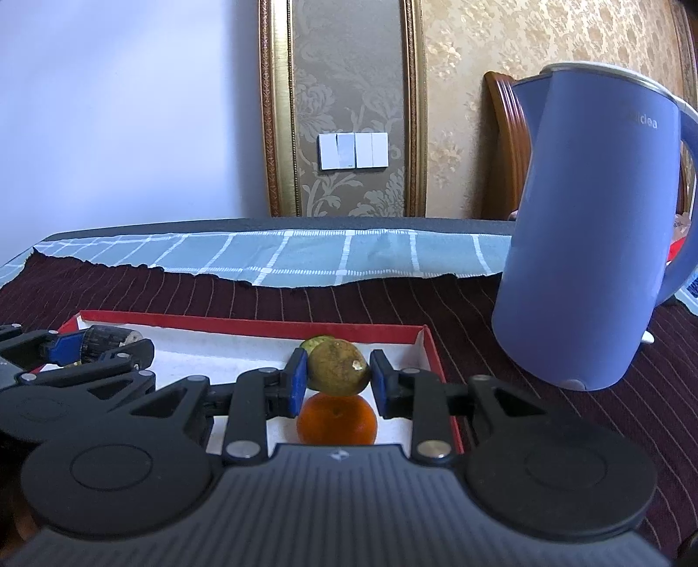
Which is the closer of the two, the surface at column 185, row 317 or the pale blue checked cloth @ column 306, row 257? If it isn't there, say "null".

the surface at column 185, row 317

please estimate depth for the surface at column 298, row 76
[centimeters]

65.8 cm

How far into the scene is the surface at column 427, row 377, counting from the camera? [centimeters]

9.3 cm

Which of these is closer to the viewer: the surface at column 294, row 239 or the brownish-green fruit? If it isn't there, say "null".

the brownish-green fruit

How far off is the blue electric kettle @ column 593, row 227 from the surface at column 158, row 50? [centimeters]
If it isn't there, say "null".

98.8 cm

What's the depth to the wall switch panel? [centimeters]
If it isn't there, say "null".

75.4 cm

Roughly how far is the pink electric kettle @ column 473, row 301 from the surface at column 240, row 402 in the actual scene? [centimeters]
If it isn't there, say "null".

null

